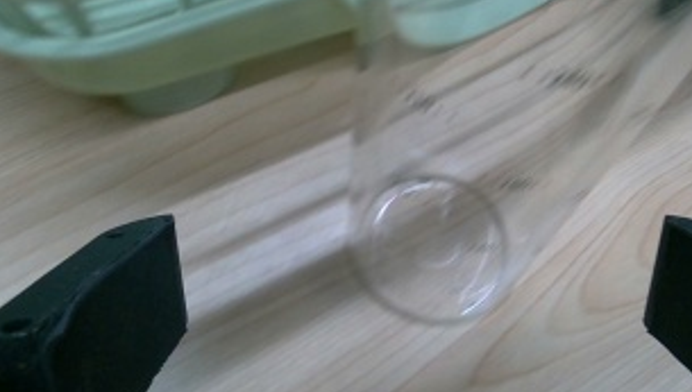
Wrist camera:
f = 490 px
* **the point at x=665, y=189-the point at x=522, y=318 closer to camera:** the point at x=522, y=318
* **the point at x=525, y=295 distance to camera:** 21.5 cm
* **the point at x=629, y=295 range from camera:** 23.5 cm
* **point-to-point distance the point at x=622, y=352–the point at x=445, y=320:** 8.5 cm
* **the point at x=622, y=352 z-depth:** 20.8 cm
* **the point at x=445, y=320 depth (from camera):** 19.4 cm
* **Euclidean distance the point at x=665, y=189 to the point at x=522, y=318:** 13.7 cm
